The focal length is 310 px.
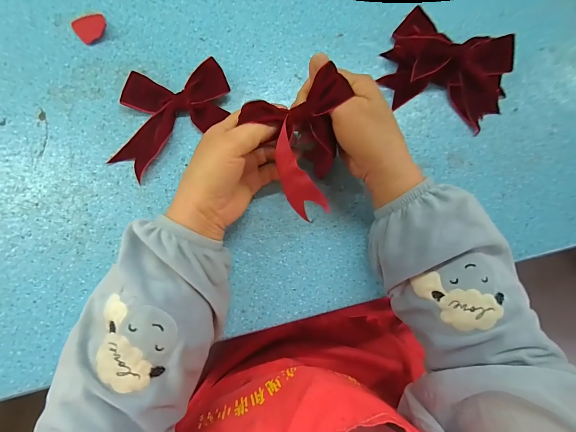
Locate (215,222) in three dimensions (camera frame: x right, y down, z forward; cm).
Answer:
(-6.2, 0.6, 25.6)

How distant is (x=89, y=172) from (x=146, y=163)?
2.39 inches

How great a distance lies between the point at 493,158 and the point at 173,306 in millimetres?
372

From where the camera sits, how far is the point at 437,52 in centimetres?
32.0

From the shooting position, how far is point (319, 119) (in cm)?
26.3

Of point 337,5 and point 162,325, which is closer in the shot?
point 162,325

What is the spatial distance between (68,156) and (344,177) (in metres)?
0.29

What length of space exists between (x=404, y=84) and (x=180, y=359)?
0.36 m

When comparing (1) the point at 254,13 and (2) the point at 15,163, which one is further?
(1) the point at 254,13

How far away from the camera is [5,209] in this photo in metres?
0.29

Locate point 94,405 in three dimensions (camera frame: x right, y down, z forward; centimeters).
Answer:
(-13.7, 13.5, 21.0)

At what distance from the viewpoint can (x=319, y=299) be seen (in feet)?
1.02

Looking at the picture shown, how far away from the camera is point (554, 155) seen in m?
0.36

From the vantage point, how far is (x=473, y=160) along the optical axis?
0.35 m

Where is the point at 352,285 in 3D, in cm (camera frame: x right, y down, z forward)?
(6.6, 7.2, 31.6)

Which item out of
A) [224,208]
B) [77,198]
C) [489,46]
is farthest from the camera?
[489,46]

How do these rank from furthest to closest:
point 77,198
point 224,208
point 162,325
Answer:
point 77,198 → point 224,208 → point 162,325

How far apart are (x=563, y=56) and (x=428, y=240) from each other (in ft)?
1.11

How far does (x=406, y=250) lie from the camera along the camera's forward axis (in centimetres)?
26.2

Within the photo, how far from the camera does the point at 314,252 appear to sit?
1.046ft

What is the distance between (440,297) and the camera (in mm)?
263
